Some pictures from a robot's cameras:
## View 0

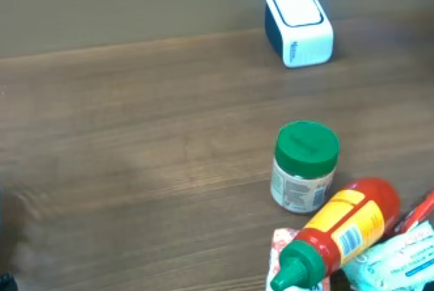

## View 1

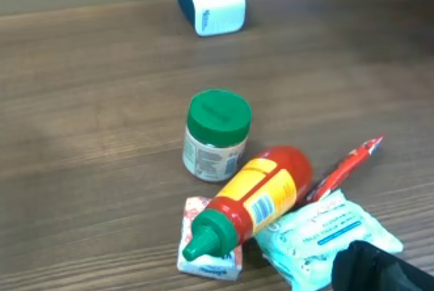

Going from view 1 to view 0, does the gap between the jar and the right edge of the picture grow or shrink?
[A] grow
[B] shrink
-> [B]
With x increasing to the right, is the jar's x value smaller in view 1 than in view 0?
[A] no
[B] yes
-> [B]
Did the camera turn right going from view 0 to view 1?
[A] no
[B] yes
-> [B]
